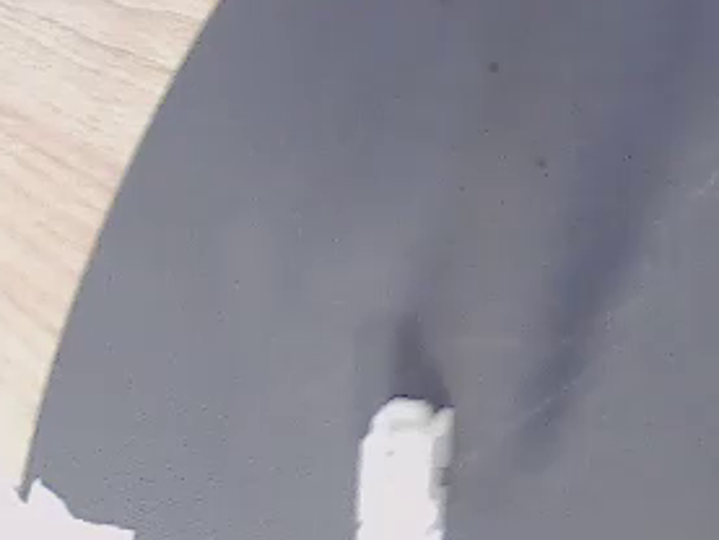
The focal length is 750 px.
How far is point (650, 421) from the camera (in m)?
0.124
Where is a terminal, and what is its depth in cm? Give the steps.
Location: (403, 497)
Edges: (357, 492), (445, 499)
Span in pixels = sqrt((445 - 357)**2 + (499 - 492)**2) = 88 px
Real span ~ 1.6 cm
Depth = focal length * real span / span in pixels = 750 * 1.6 / 88 = 13.6 cm
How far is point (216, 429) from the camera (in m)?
0.132
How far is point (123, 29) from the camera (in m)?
0.131
